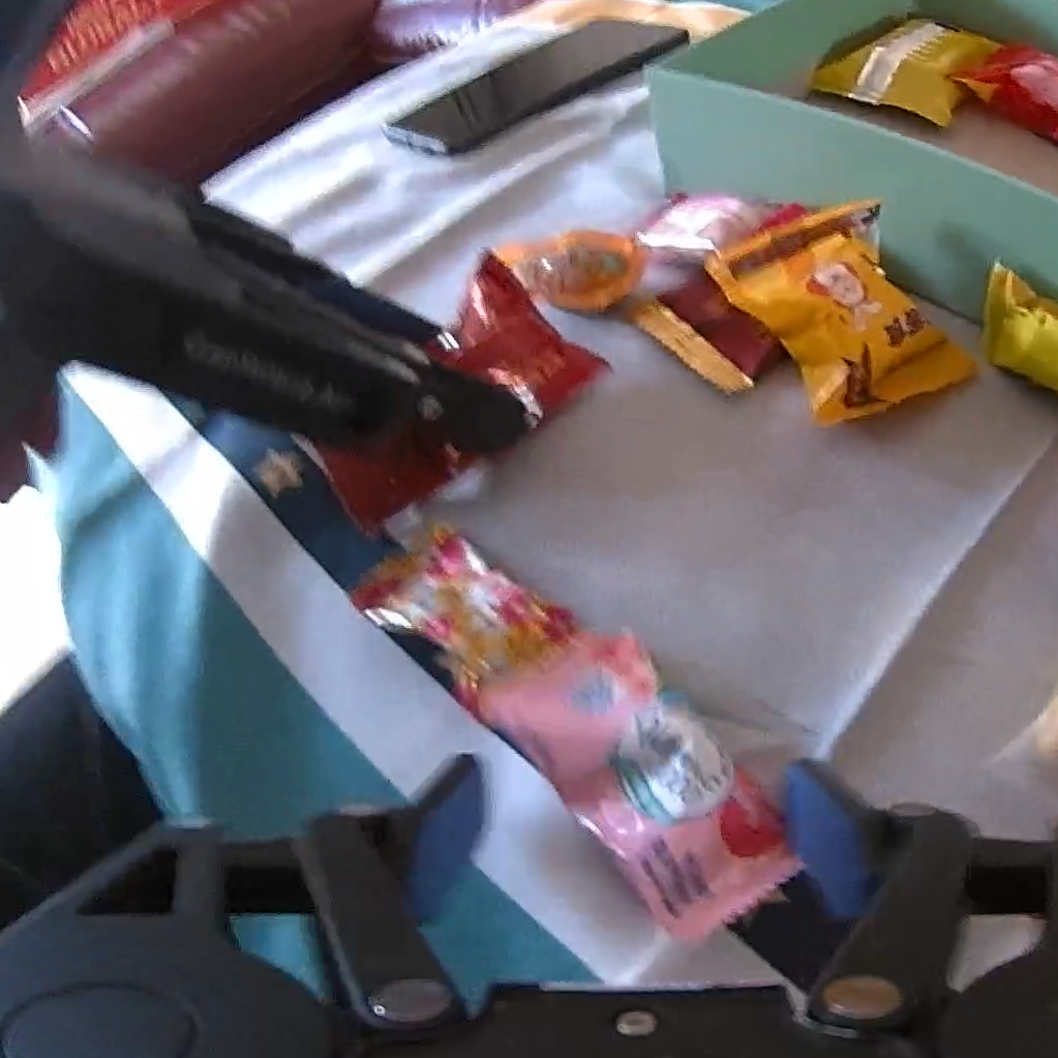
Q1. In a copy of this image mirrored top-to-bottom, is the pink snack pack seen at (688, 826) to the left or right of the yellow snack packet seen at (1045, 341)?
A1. Left.

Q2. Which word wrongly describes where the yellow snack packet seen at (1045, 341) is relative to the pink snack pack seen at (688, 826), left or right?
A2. Left.

